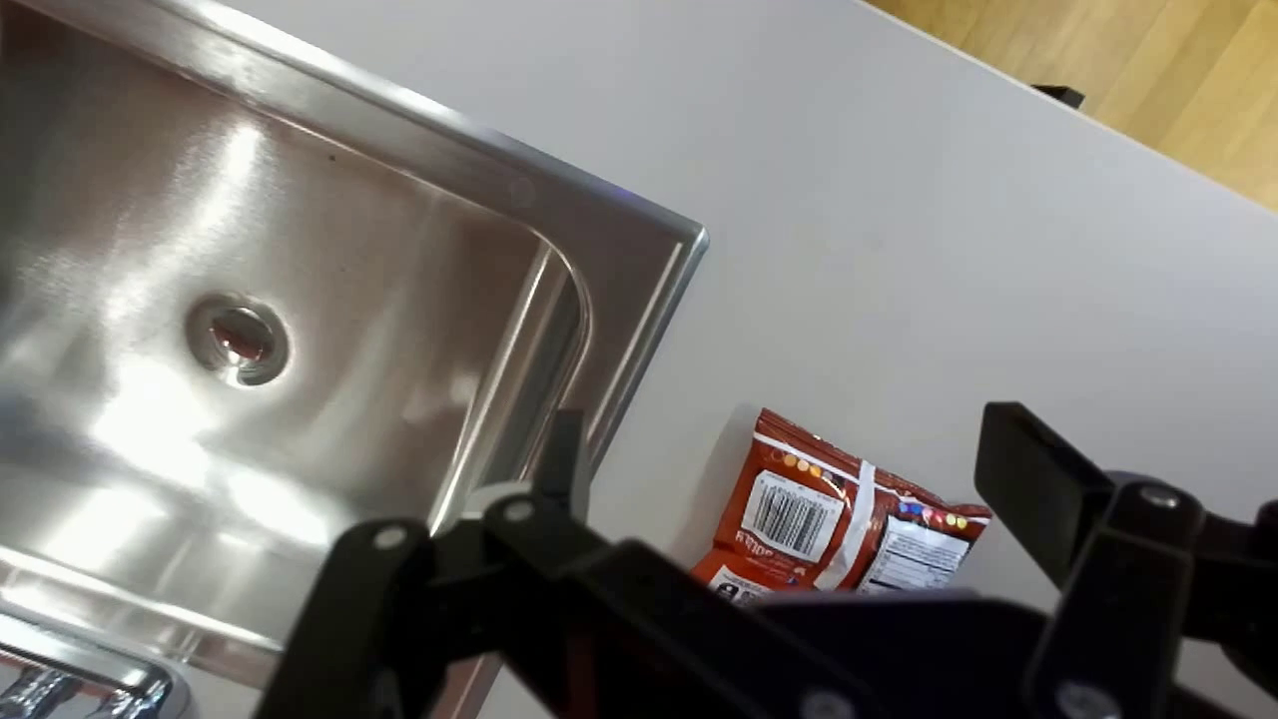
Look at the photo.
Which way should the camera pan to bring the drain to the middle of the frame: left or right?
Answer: left
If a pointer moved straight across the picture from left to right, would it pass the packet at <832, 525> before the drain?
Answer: no
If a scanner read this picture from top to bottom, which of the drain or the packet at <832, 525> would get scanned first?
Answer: the drain
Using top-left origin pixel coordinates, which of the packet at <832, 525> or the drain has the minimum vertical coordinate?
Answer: the drain
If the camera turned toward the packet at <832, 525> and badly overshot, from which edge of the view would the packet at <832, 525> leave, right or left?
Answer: left
